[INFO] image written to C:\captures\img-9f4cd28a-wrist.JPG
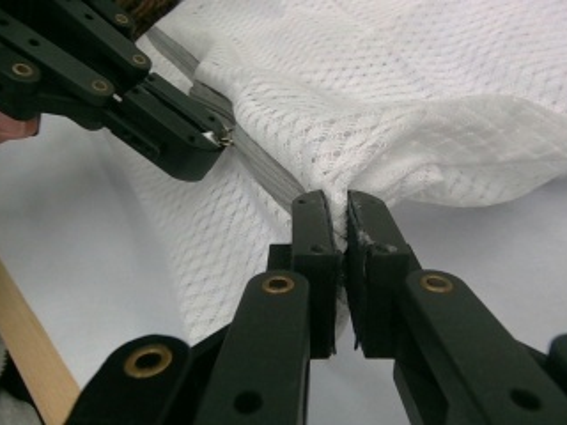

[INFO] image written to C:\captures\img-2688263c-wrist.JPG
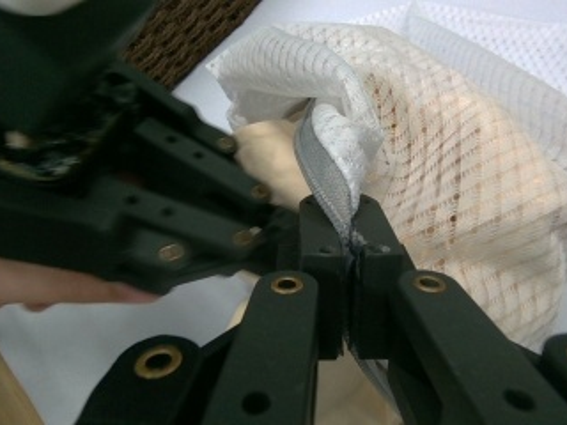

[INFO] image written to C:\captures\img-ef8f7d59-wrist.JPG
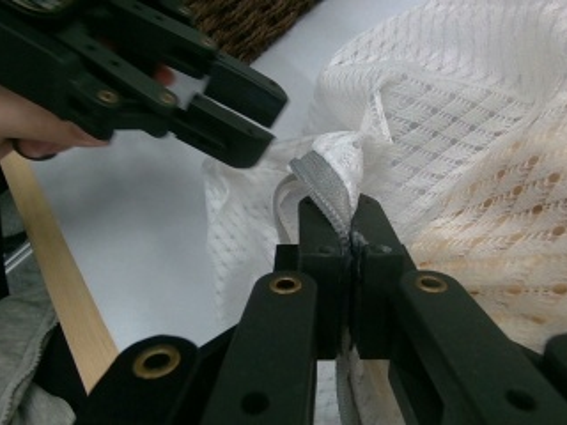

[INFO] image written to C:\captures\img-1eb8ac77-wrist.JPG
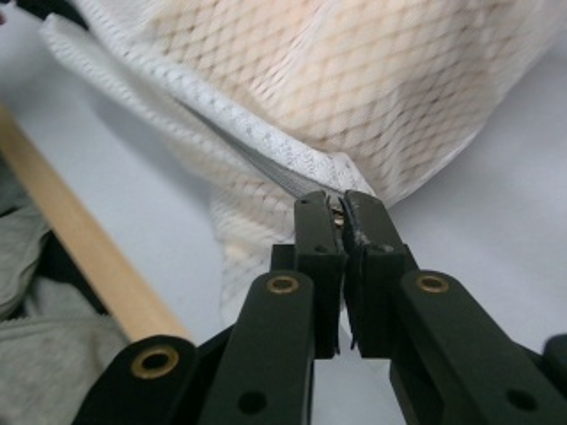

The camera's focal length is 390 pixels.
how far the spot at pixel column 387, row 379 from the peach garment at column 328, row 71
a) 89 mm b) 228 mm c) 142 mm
c)
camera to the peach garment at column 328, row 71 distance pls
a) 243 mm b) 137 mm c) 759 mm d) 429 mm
b)
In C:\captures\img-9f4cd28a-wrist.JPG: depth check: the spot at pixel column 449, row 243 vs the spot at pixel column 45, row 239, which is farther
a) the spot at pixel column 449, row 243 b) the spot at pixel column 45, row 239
b)
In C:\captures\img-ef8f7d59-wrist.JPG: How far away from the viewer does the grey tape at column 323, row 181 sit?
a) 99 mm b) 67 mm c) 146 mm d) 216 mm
a)
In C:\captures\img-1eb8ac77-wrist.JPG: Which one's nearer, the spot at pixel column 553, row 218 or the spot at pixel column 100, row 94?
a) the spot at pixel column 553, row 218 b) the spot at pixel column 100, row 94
a)
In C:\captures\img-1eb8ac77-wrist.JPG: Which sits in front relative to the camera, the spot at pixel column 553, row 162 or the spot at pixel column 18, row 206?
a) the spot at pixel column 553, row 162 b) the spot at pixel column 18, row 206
a)
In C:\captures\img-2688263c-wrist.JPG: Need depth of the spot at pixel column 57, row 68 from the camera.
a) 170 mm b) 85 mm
b)
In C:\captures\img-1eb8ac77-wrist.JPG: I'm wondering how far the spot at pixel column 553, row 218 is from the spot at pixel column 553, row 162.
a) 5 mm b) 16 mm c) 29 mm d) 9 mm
c)
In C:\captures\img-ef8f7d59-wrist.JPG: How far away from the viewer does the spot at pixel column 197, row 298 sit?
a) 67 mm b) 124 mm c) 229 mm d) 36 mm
c)
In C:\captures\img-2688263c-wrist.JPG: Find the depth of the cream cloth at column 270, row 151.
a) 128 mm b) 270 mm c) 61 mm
a)
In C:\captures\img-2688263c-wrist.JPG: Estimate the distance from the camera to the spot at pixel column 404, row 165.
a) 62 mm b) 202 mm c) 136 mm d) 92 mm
c)
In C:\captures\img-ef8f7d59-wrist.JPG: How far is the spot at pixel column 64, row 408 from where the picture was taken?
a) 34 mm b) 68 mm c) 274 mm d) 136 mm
c)
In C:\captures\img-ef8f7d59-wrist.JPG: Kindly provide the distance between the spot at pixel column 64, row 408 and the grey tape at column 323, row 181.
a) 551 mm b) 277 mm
b)
